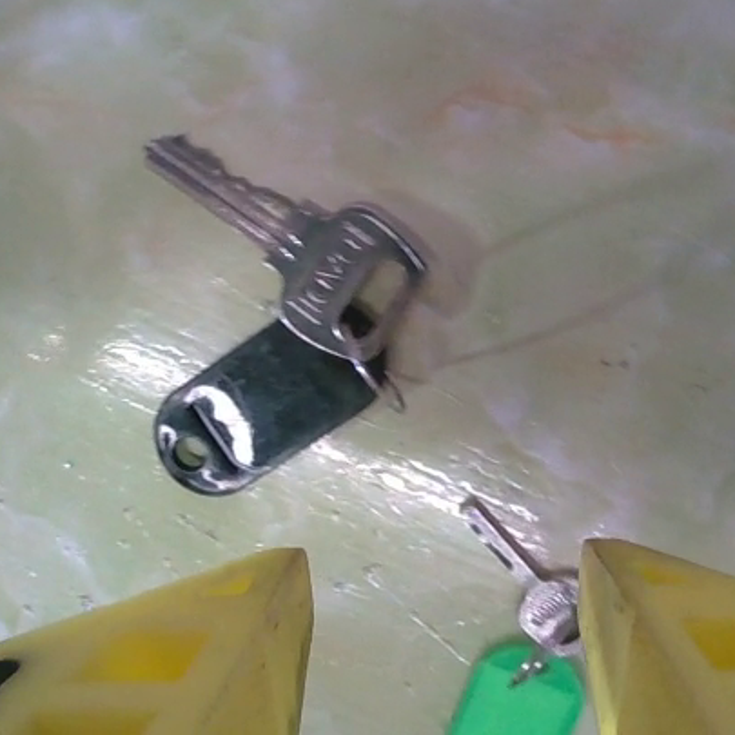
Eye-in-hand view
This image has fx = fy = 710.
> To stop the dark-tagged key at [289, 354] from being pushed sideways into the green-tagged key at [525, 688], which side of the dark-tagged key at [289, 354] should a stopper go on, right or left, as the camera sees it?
Right.
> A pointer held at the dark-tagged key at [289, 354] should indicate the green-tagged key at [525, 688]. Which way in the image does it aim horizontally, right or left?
Right.
